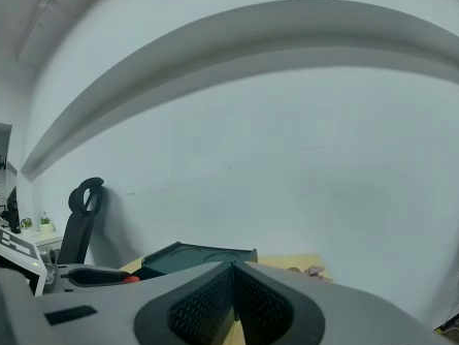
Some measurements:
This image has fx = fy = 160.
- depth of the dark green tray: 363 millimetres.
